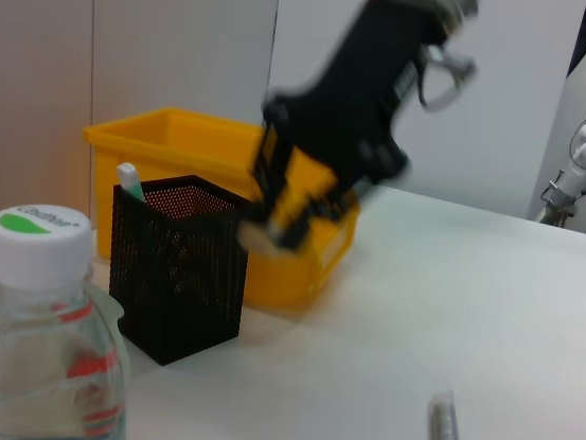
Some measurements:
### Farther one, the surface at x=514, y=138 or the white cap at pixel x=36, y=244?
The surface at x=514, y=138, I'd say.

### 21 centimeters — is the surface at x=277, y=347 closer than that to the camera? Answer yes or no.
no

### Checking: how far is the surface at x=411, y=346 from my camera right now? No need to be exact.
Close to 52 centimeters.

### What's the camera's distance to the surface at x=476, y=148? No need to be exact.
Its depth is about 91 centimeters.

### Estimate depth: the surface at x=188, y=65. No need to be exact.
Estimated at 74 centimeters.

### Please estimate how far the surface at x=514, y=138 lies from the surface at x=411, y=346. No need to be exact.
47 centimeters or so.

